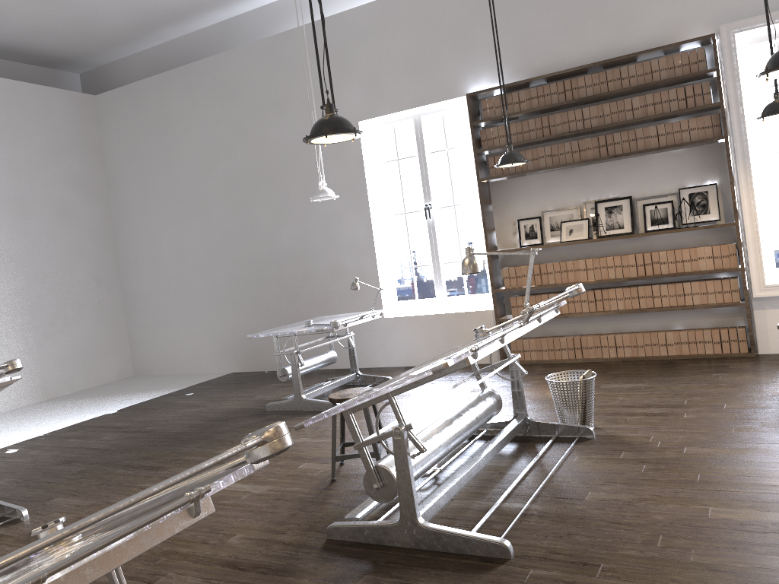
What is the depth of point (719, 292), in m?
6.43
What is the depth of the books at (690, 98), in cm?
645.7
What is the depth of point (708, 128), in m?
6.37
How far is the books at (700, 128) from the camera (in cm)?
643.0
